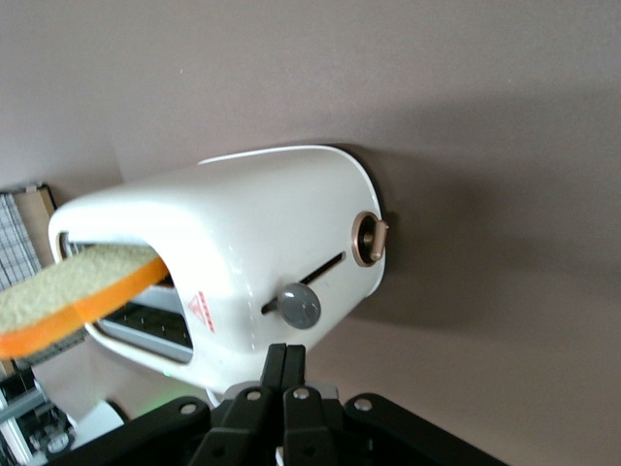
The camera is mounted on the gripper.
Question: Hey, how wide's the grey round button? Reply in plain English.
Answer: Just about 0.023 metres.

